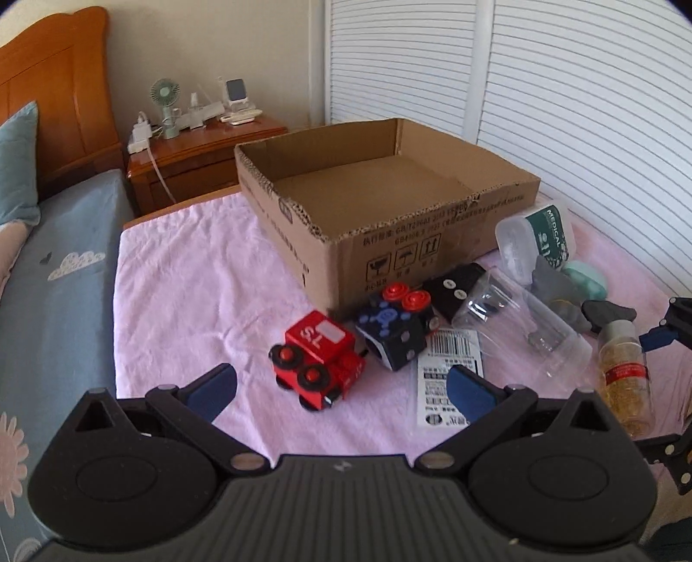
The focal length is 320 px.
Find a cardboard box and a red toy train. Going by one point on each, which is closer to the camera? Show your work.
Cardboard box: pixel (366, 205), depth ≈ 34.3 cm
Red toy train: pixel (318, 363), depth ≈ 18.4 cm
Depths: 18.4 < 34.3
Closer to the camera: red toy train
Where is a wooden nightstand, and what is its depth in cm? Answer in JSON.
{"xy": [195, 162], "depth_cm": 77.2}
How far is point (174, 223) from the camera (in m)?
0.347
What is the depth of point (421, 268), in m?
0.248
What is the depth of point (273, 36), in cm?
95.5
